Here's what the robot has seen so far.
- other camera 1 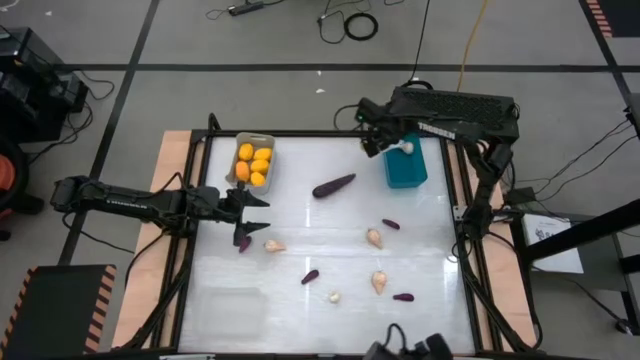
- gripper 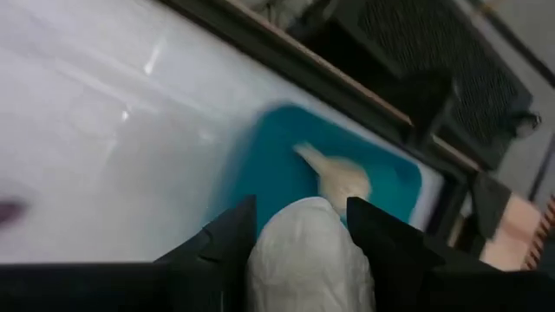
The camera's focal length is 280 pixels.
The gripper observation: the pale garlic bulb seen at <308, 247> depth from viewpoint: 3.2 in
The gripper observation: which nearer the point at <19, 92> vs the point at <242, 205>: the point at <242, 205>
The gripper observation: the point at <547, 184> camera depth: 60.5 in
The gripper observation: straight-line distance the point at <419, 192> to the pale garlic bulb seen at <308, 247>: 5.5 in
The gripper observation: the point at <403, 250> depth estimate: 2.6 in
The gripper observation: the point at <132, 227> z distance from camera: 7.5 in
